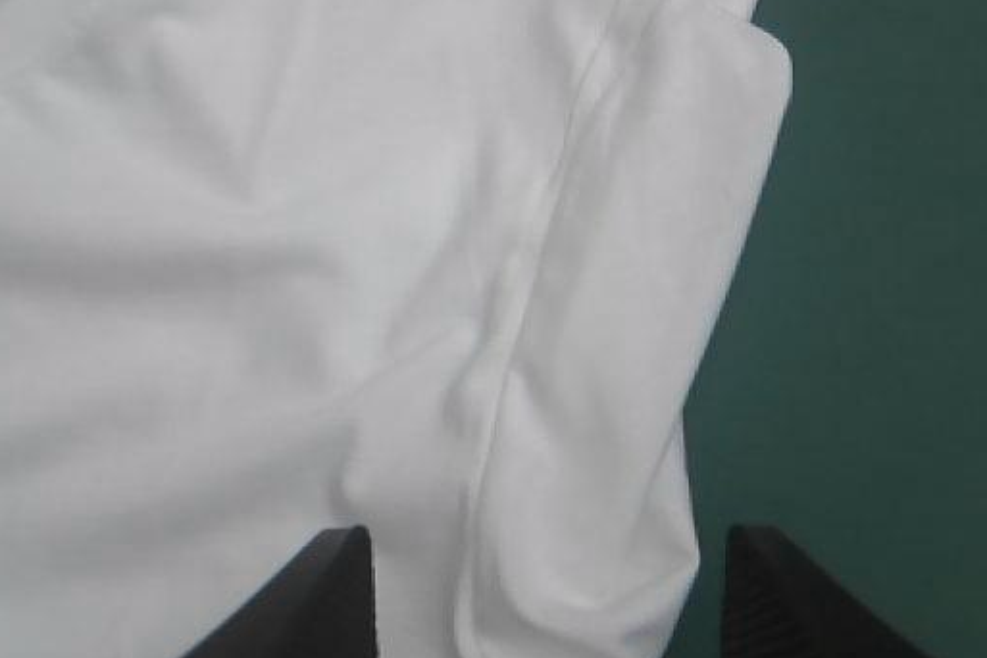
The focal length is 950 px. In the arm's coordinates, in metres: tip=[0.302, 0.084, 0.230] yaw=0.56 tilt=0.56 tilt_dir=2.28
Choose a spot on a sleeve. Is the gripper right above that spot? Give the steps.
Sleeve: pixel (582, 572)
Going straight down, the gripper lands at: (578, 563)
Gap right in the picture: about 0.001 m
Gap up in the picture: about -0.003 m
Picture right, in the arm's axes = (cos(yaw), sin(yaw)) = (cos(0.56), sin(0.56)) = (0.847, 0.531)
Picture up, in the arm's axes = (-sin(yaw), cos(yaw)) = (-0.531, 0.847)
Move = gap right * picture right + gap up * picture up = 0.001 * (0.847, 0.531) + (-0.003) * (-0.531, 0.847) = (0.002, -0.002) m
Goal = tip + move = (0.302, 0.084) + (0.002, -0.002) = (0.304, 0.082) m
Length of the move = sqrt(0.002^2 + (-0.002)^2) = 0.003 m
Lined up (within 0.02 m)? 0.003 < 0.02, so yes
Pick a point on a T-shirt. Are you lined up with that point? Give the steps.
T-shirt: pixel (322, 227)
Going straight down, the gripper lands at: (578, 563)
Gap right in the picture: about -0.079 m
Gap up in the picture: about 0.097 m
Picture right, in the arm's axes = (cos(yaw), sin(yaw)) = (cos(0.56), sin(0.56)) = (0.847, 0.531)
Picture up, in the arm's axes = (-sin(yaw), cos(yaw)) = (-0.531, 0.847)
Move = gap right * picture right + gap up * picture up = -0.079 * (0.847, 0.531) + 0.097 * (-0.531, 0.847) = (-0.118, 0.040) m
Goal = tip + move = (0.302, 0.084) + (-0.118, 0.040) = (0.184, 0.124) m
Length of the move = sqrt((-0.118)^2 + 0.040^2) = 0.125 m
Lined up (within 0.02 m)? 0.125 >= 0.02, so no
